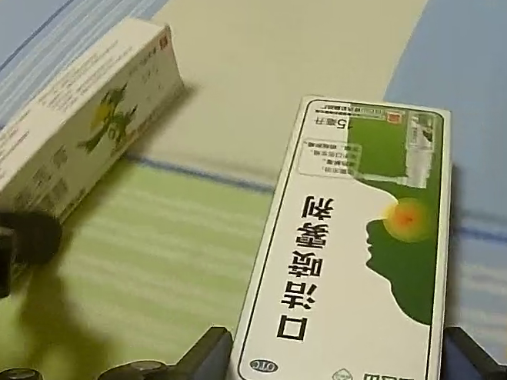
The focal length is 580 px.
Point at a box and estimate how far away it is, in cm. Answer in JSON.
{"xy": [338, 338], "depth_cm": 13.4}
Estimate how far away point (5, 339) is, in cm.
18.4
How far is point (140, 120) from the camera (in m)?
0.238
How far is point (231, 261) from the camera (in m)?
0.204
